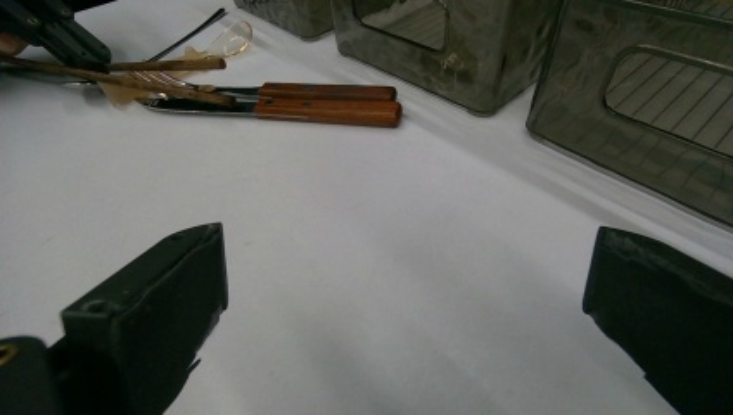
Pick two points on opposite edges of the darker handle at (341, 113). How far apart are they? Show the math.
Physical size: about 9.7 cm
Endpoints: (254, 112), (400, 114)
Size in pixels = sqrt((400 - 254)^2 + (114 - 112)^2) = 146 px
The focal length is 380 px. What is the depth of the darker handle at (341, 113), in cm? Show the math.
Depth = focal length * physical size / size in pixels = 380 * 9.7 / 146 = 25.2 cm
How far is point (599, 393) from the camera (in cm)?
12.4
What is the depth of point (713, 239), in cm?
15.7
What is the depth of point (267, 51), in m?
0.325
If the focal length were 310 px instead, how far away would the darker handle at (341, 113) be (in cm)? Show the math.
Depth = focal length * physical size / size in pixels = 310 * 9.7 / 146 = 20.6 cm
